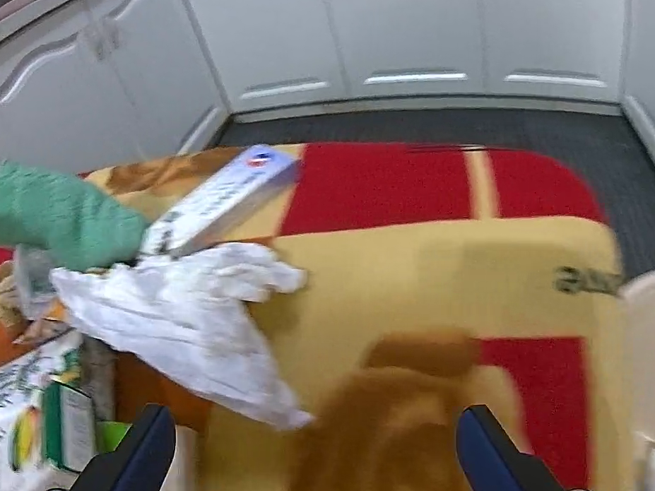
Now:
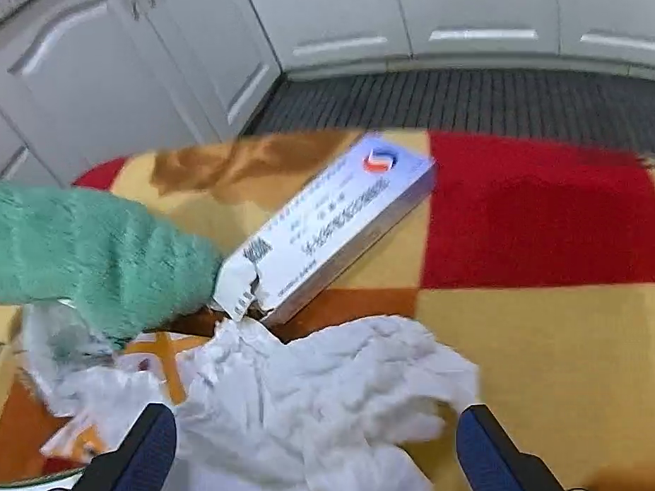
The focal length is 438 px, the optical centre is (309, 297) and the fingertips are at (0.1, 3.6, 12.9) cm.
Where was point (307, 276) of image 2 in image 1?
[202, 229]
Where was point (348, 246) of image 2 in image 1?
[232, 211]
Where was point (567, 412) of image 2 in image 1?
[368, 298]
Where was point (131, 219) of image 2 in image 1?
[90, 191]
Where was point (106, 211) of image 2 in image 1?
[75, 185]
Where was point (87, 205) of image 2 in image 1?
[63, 180]
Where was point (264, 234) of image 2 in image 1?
[177, 208]
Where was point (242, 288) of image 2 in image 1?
[159, 236]
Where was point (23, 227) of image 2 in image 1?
[22, 189]
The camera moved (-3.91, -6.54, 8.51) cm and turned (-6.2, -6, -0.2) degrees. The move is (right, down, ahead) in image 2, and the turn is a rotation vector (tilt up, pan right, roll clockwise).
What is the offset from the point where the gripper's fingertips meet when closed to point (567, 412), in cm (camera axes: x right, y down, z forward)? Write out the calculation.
Match in image 1: (368, 298)
Lens distortion: too large to triangulate
Depth: about 13.5 cm
Right of the camera: about 9.4 cm
Down from the camera: about 4.2 cm
From the fingertips = (right, down, depth) - fingertips = (9.4, 4.2, 13.5) - (0.1, 3.6, 12.9) = (9.3, 0.6, 0.6) cm
Would the fingertips close on that exact spot? no
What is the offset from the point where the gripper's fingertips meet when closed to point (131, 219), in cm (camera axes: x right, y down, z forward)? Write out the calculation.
Match in image 1: (90, 191)
Lens distortion: too large to triangulate
Depth: about 18.2 cm
Right of the camera: about -8.0 cm
Down from the camera: about -3.5 cm
From the fingertips = (right, down, depth) - fingertips = (-8.0, -3.5, 18.2) - (0.1, 3.6, 12.9) = (-8.1, -7.1, 5.3) cm
Would the fingertips close on that exact spot? no
